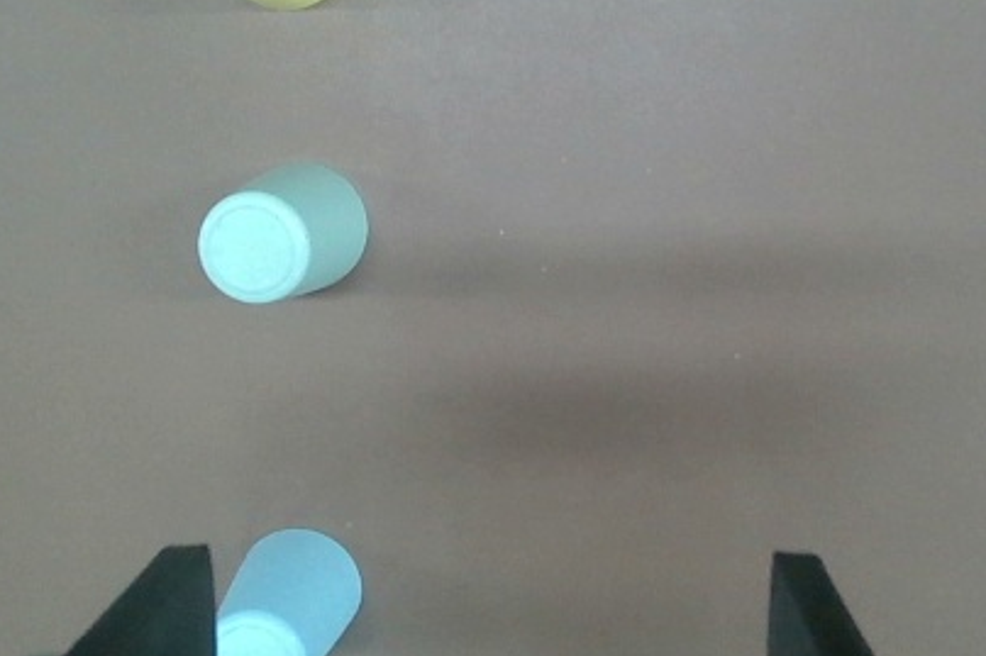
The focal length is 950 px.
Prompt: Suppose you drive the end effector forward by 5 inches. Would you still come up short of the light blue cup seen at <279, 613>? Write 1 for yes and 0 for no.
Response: 1

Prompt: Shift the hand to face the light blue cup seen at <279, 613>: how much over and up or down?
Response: Move 5.4 inches left and 7.1 inches down.

